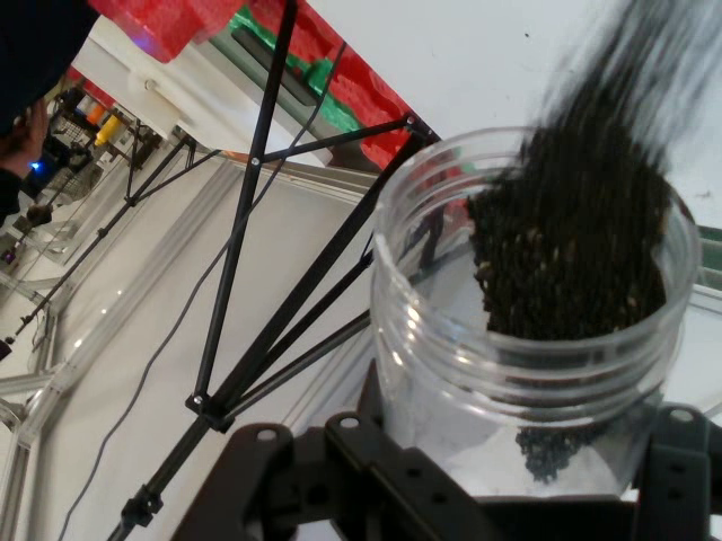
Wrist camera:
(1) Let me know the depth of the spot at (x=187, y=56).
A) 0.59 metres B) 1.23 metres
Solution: B
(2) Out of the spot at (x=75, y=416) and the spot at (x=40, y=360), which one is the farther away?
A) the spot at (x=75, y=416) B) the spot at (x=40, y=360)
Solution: B
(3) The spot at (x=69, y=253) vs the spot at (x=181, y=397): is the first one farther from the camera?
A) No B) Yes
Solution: B
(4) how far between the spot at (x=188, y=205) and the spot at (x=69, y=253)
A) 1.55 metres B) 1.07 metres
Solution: A
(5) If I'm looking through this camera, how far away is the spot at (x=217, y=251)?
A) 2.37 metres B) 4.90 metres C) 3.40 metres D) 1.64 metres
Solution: A
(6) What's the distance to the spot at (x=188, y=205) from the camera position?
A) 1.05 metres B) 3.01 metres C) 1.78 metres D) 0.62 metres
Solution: B
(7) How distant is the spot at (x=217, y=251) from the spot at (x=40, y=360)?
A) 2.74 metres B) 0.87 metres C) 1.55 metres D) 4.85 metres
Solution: C
